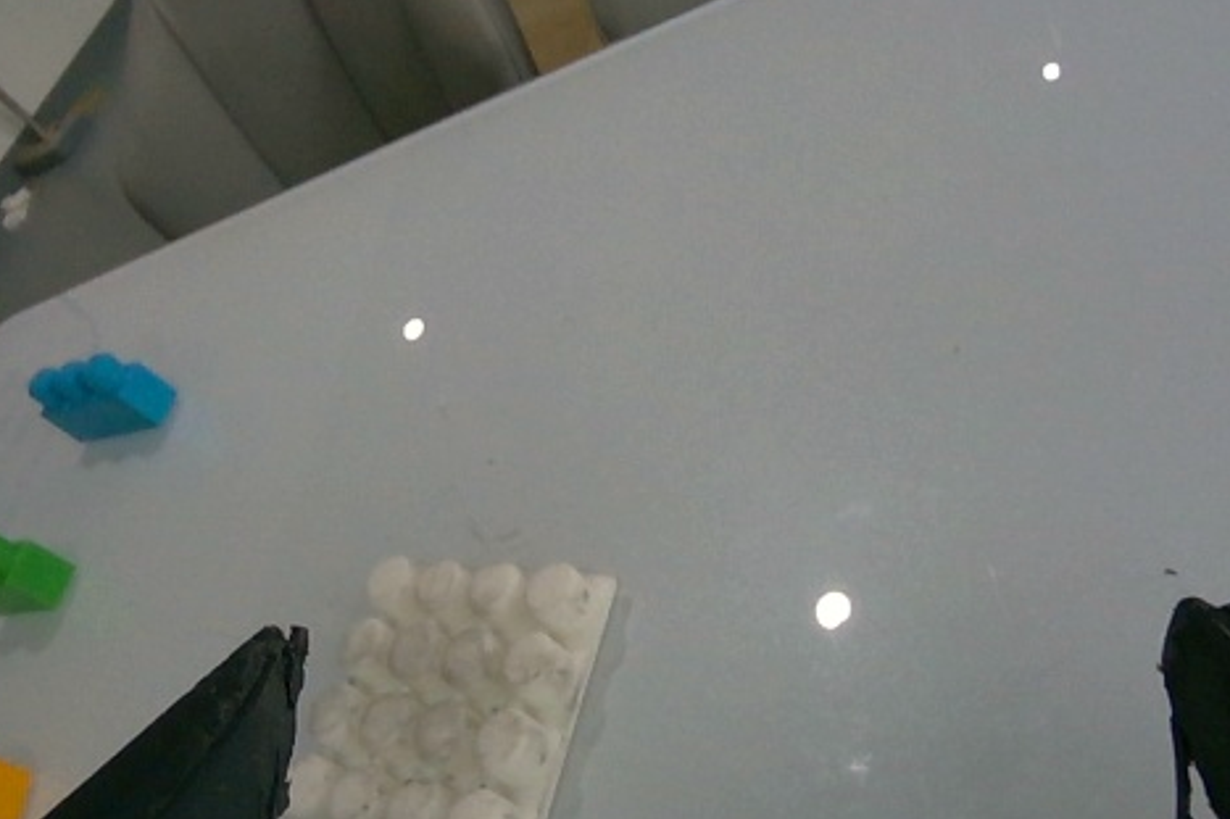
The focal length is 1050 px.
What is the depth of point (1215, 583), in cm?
34.7
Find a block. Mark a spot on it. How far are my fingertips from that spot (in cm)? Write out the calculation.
Where the fingertips would meet: at (681, 635), depth ≈ 10.0 cm
Block: at (98, 398), depth ≈ 71.8 cm
Forward = object depth - fingertip depth = 71.8 - 10.0 = 61.8 cm
Right of the fingertips ≈ -35.2 cm
Down from the fingertips ≈ -2.3 cm
Straight-line distance = sqrt(forward^2 + right^2 + down^2) = sqrt(61.8^2 + (-35.2)^2 + (-2.3)^2) = 71.2 cm
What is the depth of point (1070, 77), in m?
0.518
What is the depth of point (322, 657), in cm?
52.7
